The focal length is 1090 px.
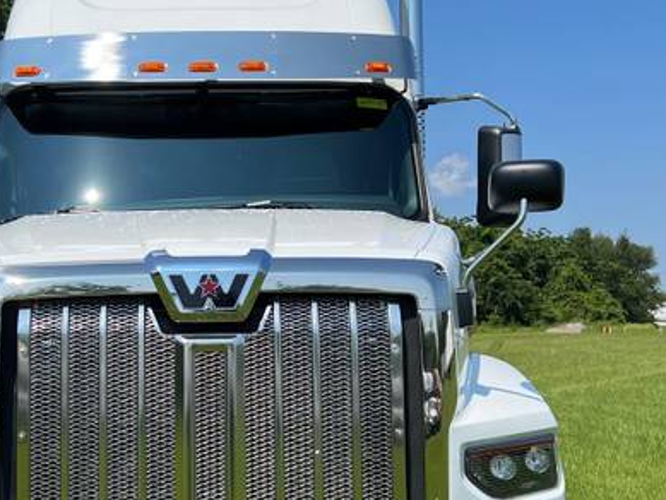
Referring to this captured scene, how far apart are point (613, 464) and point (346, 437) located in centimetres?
820

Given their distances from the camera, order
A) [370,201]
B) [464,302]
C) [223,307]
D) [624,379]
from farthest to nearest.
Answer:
[624,379]
[370,201]
[464,302]
[223,307]

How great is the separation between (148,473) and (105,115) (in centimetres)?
211

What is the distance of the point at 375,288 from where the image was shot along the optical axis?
135 inches

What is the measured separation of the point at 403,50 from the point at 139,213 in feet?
5.18

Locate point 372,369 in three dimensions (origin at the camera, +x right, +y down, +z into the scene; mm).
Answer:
(121, 371, 3424)

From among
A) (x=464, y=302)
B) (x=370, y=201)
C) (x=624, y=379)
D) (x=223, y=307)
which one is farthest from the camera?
(x=624, y=379)

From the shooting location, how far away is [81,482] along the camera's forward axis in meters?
3.30

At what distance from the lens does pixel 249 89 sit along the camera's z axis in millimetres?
5015

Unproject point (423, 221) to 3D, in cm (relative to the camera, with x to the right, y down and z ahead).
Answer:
(39, -12, 481)

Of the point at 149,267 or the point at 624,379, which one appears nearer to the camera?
the point at 149,267

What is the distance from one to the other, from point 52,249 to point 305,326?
0.90 meters

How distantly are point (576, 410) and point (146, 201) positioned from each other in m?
13.4

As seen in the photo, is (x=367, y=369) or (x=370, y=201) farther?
(x=370, y=201)

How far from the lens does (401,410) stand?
344 centimetres

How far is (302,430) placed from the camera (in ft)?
11.1

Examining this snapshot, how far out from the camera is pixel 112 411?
10.8 ft

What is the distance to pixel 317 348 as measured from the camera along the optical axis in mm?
3395

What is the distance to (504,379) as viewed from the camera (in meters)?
4.27

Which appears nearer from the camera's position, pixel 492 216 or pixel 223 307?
pixel 223 307

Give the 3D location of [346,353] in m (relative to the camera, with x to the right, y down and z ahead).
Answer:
(0.04, 0.32, 3.41)

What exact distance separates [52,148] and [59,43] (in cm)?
51

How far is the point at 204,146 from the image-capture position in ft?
16.0
